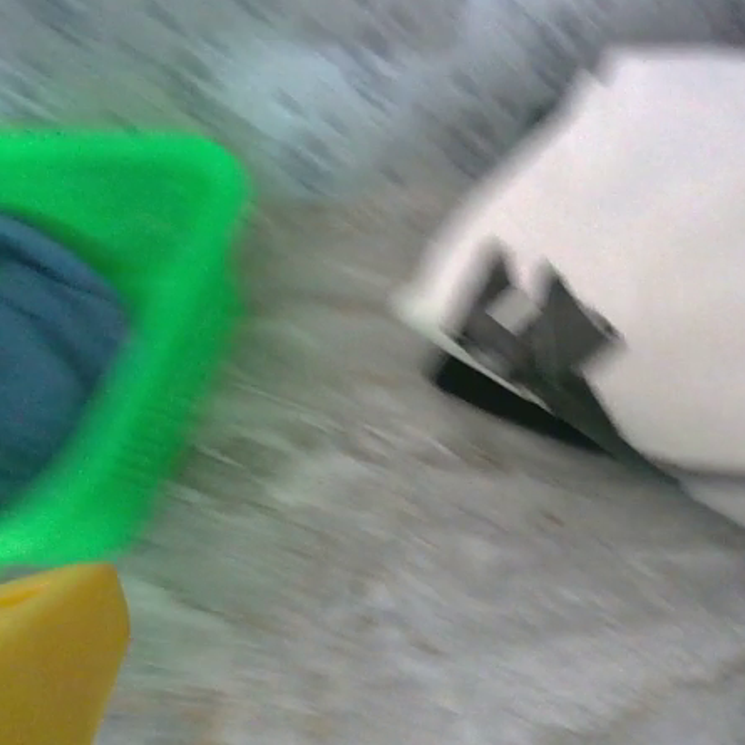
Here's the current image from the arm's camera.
**Pushing it away from the image centre, which direction does the green basket near <149, 205> go: left or right?**
left

**Using clock directions with 12 straight ahead, is the green basket near <149, 205> nearer 9 o'clock or 3 o'clock for someone in front of the camera facing it?**
3 o'clock

